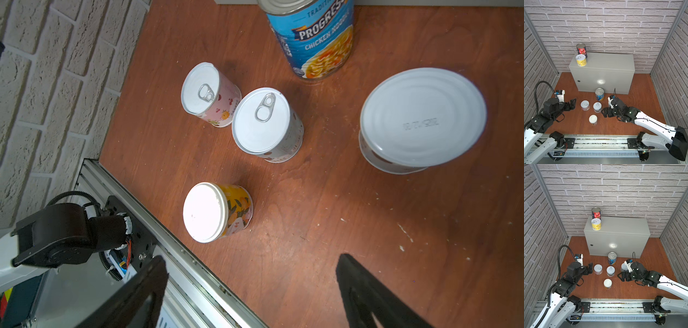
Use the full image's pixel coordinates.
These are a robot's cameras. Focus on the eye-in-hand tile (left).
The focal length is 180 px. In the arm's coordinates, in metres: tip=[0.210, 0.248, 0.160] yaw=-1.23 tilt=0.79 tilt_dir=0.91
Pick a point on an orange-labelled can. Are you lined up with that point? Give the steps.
Orange-labelled can: pixel (216, 211)
Going straight down, the gripper lands at: (308, 223)
Gap right in the picture: about -0.088 m
Gap up in the picture: about 0.016 m
Picture right, in the arm's axes = (cos(yaw), sin(yaw)) = (cos(-1.23), sin(-1.23)) = (0.334, -0.942)
Picture up, in the arm's axes = (-sin(yaw), cos(yaw)) = (0.942, 0.334)
Move = gap right * picture right + gap up * picture up = -0.088 * (0.334, -0.942) + 0.016 * (0.942, 0.334) = (-0.014, 0.088) m
New position = tip + move = (0.210, 0.248) + (-0.014, 0.088) = (0.196, 0.336) m
Distance to move = sqrt((-0.014)^2 + 0.088^2) = 0.089 m
Lined up (within 0.02 m)? 0.089 >= 0.02, so no
